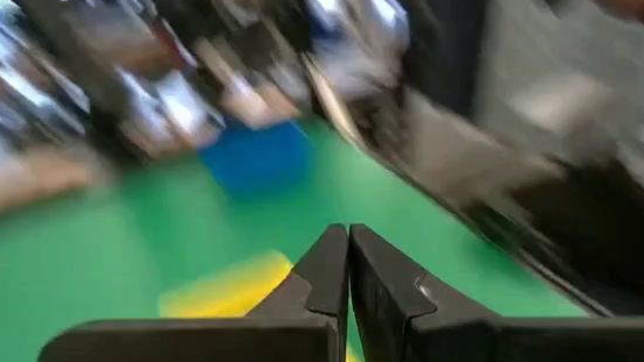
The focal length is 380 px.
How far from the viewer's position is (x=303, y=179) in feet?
1.889

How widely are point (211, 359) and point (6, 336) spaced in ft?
1.588

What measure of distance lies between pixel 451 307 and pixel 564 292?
1.203 ft

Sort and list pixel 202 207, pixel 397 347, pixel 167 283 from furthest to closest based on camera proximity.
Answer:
pixel 202 207 → pixel 167 283 → pixel 397 347

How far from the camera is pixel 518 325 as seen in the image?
0.117 feet

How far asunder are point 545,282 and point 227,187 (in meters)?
0.405

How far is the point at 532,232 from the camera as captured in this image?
41.3 cm

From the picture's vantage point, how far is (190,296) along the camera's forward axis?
0.403m

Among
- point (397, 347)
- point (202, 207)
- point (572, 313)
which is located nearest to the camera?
point (397, 347)

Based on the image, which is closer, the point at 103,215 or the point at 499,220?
the point at 499,220

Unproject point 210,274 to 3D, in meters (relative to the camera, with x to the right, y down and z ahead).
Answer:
(-0.128, 0.106, 0.428)

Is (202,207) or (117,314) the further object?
(202,207)

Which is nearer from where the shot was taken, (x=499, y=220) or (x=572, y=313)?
(x=572, y=313)

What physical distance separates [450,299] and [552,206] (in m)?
0.491

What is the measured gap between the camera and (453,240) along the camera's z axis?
0.437 m

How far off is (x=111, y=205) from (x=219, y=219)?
0.187 metres

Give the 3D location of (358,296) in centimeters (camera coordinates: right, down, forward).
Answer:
(0.9, 2.8, 9.1)

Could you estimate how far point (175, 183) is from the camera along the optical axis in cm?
60.2

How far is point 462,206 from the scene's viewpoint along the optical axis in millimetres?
472

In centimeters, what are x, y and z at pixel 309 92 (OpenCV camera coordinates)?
(-2.4, -16.4, 69.6)

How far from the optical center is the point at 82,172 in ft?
2.033

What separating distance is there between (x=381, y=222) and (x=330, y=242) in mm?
391

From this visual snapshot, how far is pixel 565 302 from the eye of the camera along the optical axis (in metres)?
0.352
